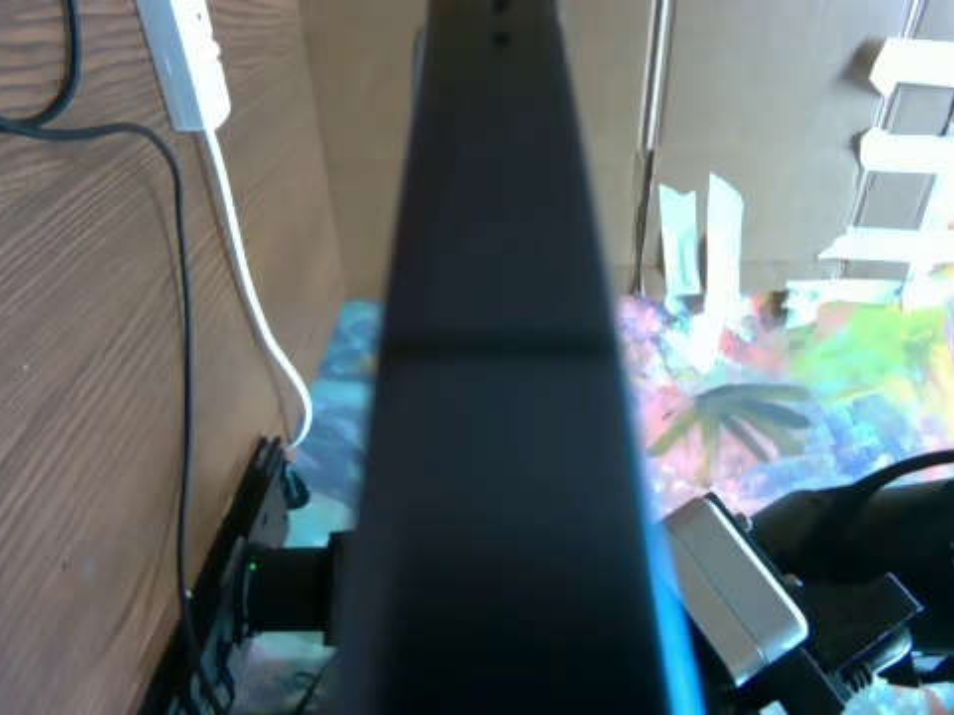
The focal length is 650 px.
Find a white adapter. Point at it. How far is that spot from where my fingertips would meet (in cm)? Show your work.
Where the fingertips would meet: pixel (482, 587), depth ≈ 9.5 cm
White adapter: pixel (205, 86), depth ≈ 45.0 cm
Forward = object depth - fingertip depth = 45.0 - 9.5 = 35.5 cm
Right of the fingertips ≈ -19.8 cm
Down from the fingertips ≈ -22.5 cm
Straight-line distance = √(forward² + right² + down²) = √(35.5² + (-19.8)² + (-22.5)²) = 46.5 cm
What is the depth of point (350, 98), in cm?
82.0
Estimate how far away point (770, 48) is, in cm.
80.6
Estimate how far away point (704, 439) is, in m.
1.119
